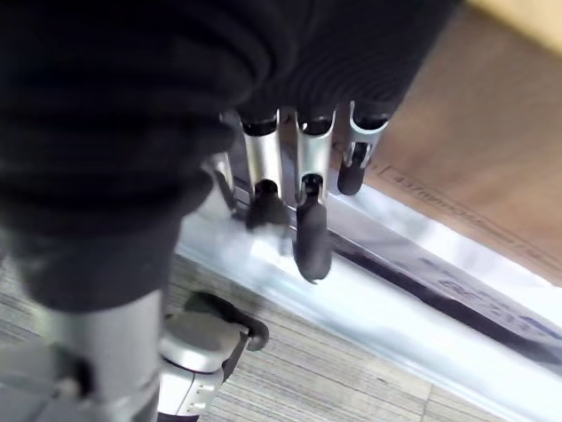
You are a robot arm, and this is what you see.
Question: I want to know how far point (543, 163) is from the camera. Measure in centimeters. Number only.
Answer: 12.8

Question: Point (395, 78) is less than 3cm from camera, true? Yes or no?
Answer: No.

Question: Which is the far one, point (83, 232) or point (360, 172)?
Answer: point (360, 172)

Question: What's the camera's distance to point (486, 397) in centimeters? Number only.
Answer: 17.4

Question: Tell me how far into the scene point (201, 159) sits, measured from the camera. Measure in centimeters. Number only.
Answer: 5.7

Question: Depth estimate for point (408, 163), please. Measure in centimeters. Number only.
Answer: 16.5

